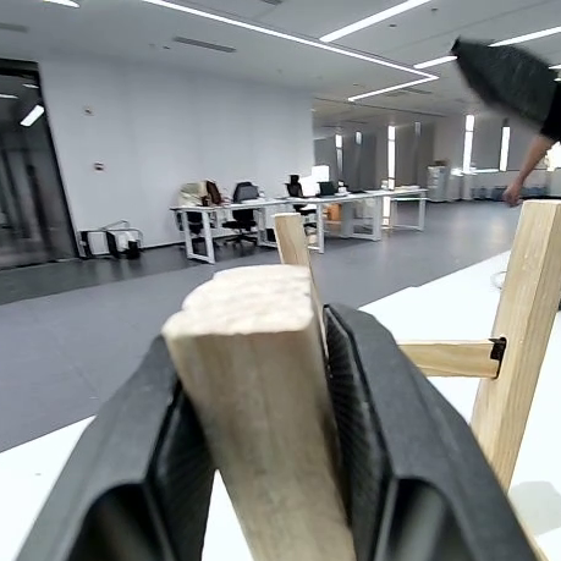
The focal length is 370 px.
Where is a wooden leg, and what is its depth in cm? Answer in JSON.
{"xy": [248, 359], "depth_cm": 6.3}
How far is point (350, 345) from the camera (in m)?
0.07
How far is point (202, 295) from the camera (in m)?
0.08
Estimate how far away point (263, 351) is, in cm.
6.2
